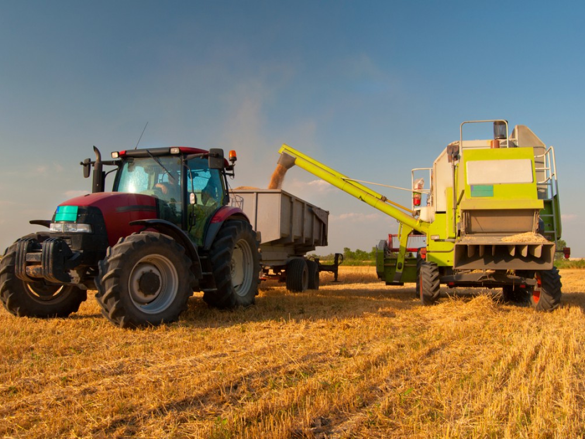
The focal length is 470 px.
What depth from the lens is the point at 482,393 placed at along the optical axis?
3175 mm

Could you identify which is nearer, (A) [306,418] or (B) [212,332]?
(A) [306,418]

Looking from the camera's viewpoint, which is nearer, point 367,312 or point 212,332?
point 212,332

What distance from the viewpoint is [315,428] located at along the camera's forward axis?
2643 mm

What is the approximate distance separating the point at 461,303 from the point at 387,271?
3.41 m

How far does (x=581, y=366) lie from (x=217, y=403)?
3.23m

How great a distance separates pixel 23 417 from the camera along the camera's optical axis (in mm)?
2647

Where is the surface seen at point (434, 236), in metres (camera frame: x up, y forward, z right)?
(-0.33, 9.05, 2.72)

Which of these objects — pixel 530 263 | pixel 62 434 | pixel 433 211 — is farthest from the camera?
pixel 433 211

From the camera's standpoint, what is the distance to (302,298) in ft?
29.2

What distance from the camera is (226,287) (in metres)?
6.56

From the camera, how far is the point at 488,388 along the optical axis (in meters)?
3.30

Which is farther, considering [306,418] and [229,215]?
[229,215]

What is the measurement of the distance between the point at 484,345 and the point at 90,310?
17.7ft

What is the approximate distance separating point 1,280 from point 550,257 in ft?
25.1

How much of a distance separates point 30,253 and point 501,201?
6.70 m

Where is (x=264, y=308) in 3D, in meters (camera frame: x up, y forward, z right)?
(-1.37, 7.26, -0.43)

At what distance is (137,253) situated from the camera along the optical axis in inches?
205

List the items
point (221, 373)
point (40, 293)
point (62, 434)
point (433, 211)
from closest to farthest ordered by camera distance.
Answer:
point (62, 434)
point (221, 373)
point (40, 293)
point (433, 211)

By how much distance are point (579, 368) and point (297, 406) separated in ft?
8.84

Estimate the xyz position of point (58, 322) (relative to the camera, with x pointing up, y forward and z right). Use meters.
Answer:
(-1.25, 5.68, -2.84)

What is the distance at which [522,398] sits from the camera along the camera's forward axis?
10.3 feet

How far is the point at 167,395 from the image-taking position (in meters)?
3.02
